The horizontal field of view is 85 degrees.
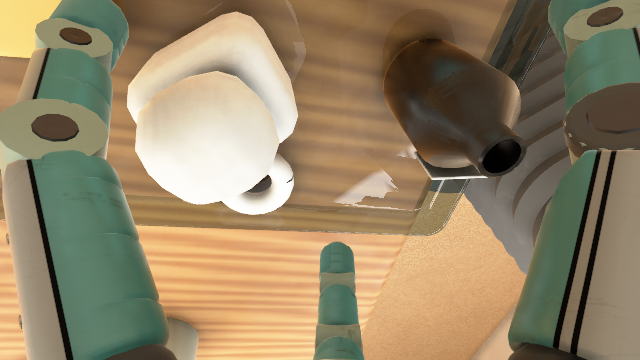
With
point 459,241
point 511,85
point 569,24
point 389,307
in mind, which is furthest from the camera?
point 389,307

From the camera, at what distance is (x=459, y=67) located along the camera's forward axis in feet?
0.55

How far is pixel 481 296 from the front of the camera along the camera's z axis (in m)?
1.79

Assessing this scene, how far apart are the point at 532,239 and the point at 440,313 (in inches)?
61.70

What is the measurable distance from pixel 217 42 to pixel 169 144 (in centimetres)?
5.1

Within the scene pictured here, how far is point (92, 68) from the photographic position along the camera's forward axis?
0.08m

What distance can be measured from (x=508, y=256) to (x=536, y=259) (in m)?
1.81

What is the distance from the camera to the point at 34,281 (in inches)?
2.01

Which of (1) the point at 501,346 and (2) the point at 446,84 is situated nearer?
(2) the point at 446,84

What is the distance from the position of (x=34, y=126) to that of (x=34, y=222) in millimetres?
21

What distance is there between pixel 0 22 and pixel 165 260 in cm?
19.7

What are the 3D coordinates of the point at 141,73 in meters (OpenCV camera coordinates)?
(-0.079, -0.047, 0.155)

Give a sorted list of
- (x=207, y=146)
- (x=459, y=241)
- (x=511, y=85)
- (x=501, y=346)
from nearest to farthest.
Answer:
(x=207, y=146), (x=511, y=85), (x=459, y=241), (x=501, y=346)

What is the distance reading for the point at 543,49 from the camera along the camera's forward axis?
53.8 centimetres

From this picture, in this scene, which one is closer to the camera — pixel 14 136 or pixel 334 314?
pixel 14 136

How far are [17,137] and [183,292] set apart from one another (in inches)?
11.55

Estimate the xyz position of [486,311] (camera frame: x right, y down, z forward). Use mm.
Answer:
(901, 711, 1891)

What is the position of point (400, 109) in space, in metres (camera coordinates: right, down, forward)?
(0.045, -0.039, 0.194)

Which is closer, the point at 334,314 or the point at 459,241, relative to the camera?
the point at 334,314

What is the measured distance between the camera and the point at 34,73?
0.247 ft

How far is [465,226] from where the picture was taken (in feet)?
4.77

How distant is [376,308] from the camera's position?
1.72 m

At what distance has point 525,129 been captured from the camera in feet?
1.51
